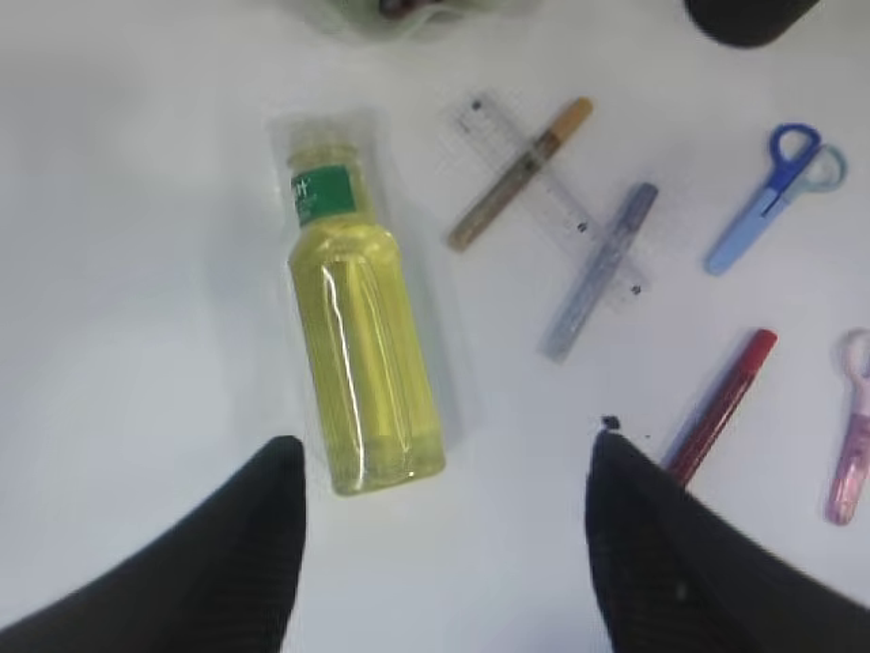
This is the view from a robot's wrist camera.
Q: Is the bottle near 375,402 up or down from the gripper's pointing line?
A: In the end effector's frame, the vertical direction toward the bottle near 375,402 is down.
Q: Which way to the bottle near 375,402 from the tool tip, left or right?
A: The bottle near 375,402 lies to the gripper's left.
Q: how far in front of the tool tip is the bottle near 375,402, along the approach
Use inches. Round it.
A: The bottle near 375,402 lies ahead of the gripper tips, along the gripper axis, by 8 in.
